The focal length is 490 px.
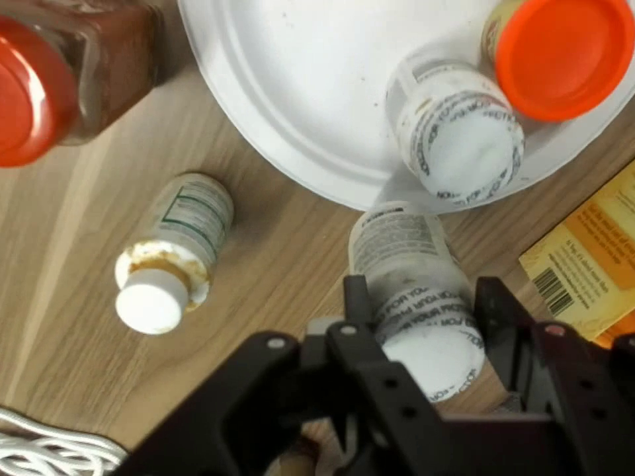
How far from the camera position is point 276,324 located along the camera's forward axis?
13.10 inches

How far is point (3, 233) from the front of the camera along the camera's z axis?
0.978 feet

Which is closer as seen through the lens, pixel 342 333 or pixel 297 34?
pixel 342 333

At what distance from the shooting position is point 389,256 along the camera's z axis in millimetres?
178

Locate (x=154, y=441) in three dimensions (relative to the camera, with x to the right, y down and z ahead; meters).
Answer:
(-0.029, 0.037, 0.088)

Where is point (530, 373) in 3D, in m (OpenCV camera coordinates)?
(0.054, 0.034, 0.120)

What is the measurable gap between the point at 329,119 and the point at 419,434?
192 mm

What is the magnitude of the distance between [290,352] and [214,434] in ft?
0.097

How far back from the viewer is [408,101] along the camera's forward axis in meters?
0.192

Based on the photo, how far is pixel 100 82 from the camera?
0.174m

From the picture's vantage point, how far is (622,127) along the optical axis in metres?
0.253

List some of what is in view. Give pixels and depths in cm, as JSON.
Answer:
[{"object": "white-capped bottle", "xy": [174, 245], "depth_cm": 21.1}, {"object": "round white tray", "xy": [280, 86], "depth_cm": 23.8}, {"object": "white bottle", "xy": [465, 145], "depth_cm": 17.2}, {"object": "orange-capped jar", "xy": [564, 53], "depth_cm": 18.3}]

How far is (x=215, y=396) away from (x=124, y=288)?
0.115 meters

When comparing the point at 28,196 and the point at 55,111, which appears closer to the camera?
the point at 55,111

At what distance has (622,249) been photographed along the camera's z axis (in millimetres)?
237

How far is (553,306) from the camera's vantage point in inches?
9.96

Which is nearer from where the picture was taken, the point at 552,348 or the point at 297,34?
the point at 552,348
